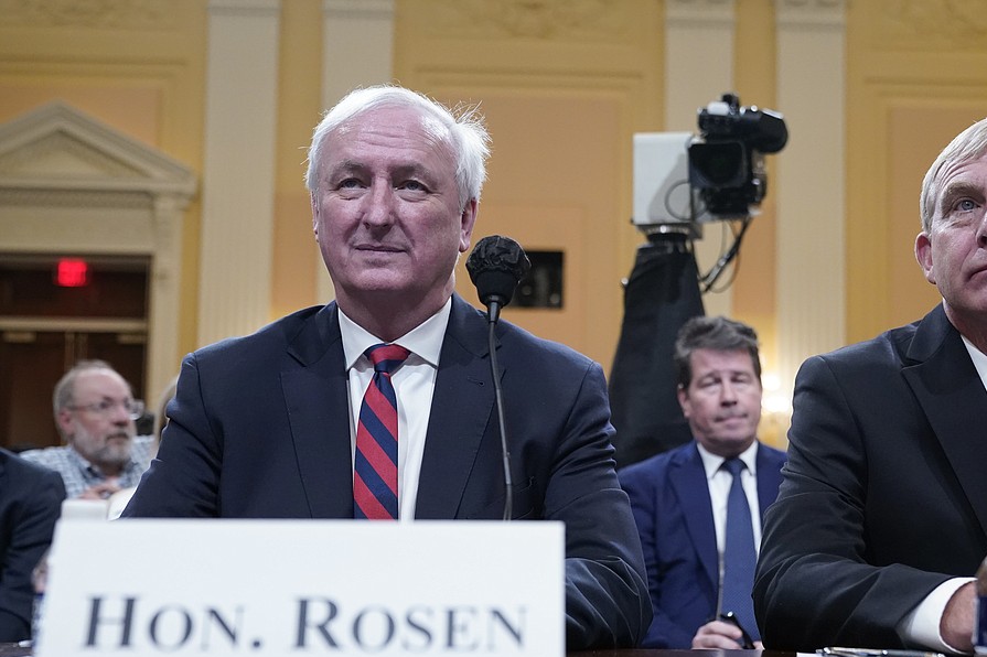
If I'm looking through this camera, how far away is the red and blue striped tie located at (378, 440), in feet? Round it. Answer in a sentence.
The distance between the lens and the red and blue striped tie located at (378, 440) is 8 ft.

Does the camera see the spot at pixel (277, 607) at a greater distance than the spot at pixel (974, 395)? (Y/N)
N.

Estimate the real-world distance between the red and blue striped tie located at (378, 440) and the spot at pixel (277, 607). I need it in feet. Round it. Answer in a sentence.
Going straight from the red and blue striped tie located at (378, 440) to the spot at pixel (277, 607) covers 3 ft.

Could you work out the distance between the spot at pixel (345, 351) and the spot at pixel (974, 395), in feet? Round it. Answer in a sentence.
A straight line from the spot at pixel (345, 351) to the spot at pixel (974, 395) would be 3 ft long.

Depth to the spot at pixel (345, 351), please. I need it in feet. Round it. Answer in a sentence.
From the lens, the spot at pixel (345, 351) is about 8 ft away.

